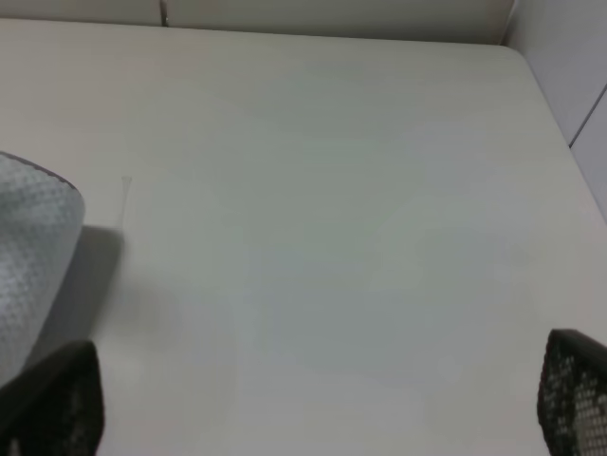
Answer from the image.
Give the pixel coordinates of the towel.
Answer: column 32, row 237
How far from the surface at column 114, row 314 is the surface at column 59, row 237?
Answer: 0.069 m.
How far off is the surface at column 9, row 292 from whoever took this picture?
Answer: 0.357 m.
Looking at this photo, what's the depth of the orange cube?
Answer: Not in view.
